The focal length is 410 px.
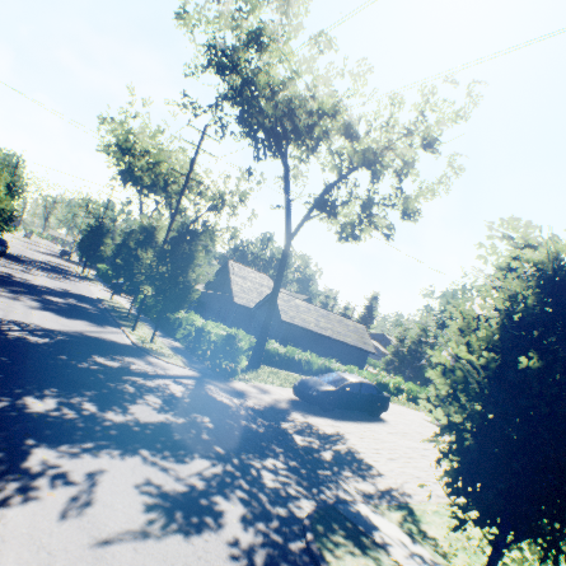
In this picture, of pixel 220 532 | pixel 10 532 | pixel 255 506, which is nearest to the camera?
pixel 10 532

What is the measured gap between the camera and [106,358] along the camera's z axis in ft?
47.7

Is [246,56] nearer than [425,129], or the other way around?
[425,129]

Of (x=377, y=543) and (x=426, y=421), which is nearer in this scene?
(x=377, y=543)

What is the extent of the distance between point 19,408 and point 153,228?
64.8 ft

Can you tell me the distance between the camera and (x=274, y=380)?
22.5m

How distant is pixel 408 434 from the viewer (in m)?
17.6

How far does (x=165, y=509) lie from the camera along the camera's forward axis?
20.7ft

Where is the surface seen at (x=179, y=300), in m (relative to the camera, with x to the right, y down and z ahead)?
(-5.20, 0.99, 20.24)

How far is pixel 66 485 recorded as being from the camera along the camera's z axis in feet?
19.6

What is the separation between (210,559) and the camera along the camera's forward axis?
548cm

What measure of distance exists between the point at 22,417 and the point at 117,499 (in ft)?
10.0

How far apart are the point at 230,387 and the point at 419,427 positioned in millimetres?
9361

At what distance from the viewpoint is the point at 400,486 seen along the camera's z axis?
37.6ft

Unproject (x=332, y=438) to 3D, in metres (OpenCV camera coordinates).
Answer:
(1.76, 5.60, 14.18)

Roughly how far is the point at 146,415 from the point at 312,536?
5331mm

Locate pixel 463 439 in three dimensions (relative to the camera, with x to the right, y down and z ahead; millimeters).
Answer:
(2630, 2311, 5872)

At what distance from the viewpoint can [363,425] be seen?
55.8ft

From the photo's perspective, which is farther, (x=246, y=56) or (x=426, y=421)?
(x=246, y=56)

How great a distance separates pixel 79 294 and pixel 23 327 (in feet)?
56.5

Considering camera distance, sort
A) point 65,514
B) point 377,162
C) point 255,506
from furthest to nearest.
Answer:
point 377,162 → point 255,506 → point 65,514

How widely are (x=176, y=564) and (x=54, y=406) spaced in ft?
17.2

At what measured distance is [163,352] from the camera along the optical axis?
1896 cm
